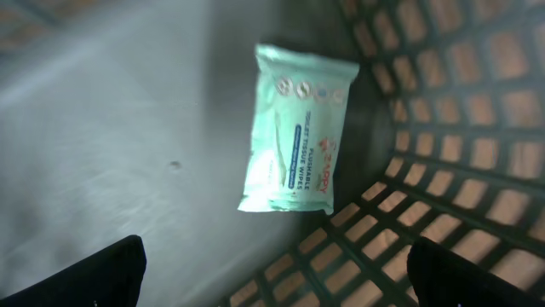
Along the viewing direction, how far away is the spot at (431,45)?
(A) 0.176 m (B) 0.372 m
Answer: (A)
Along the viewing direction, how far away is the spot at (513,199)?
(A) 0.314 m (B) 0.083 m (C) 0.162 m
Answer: (C)
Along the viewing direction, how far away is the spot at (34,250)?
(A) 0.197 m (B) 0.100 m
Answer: (A)
